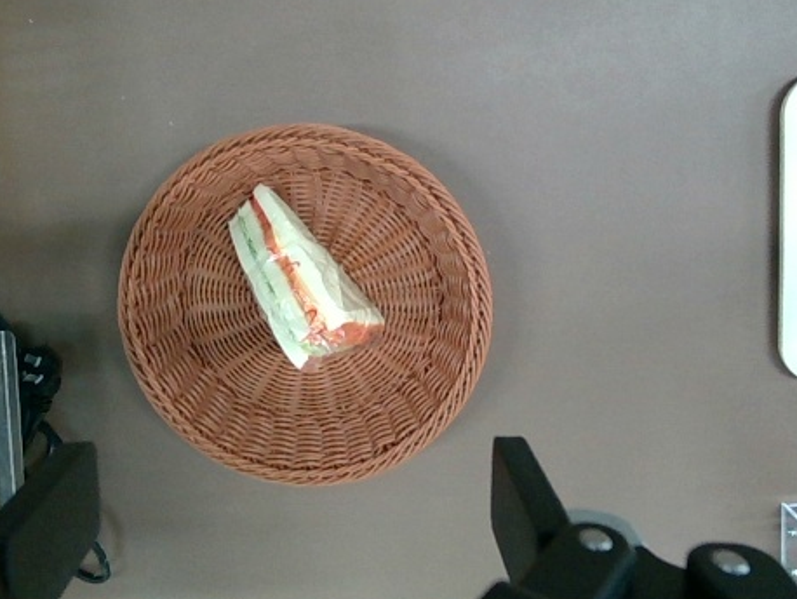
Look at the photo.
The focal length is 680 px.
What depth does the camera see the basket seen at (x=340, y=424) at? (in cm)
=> 57.7 cm
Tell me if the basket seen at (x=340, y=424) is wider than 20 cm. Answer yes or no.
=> yes
